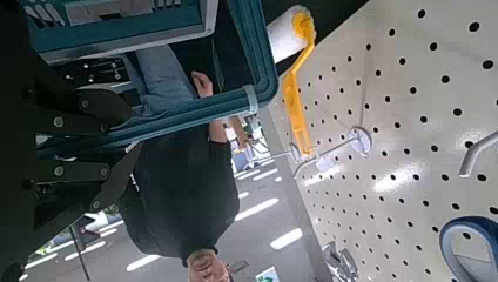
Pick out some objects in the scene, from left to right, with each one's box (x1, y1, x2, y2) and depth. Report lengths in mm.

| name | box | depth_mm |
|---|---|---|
| metal pegboard hook | [245, 142, 302, 167] | 475 |
| yellow paint roller | [269, 6, 316, 155] | 251 |
| metal pegboard hook | [292, 127, 372, 179] | 311 |
| white pegboard | [297, 0, 498, 282] | 225 |
| metal pegboard hook | [459, 130, 498, 177] | 121 |

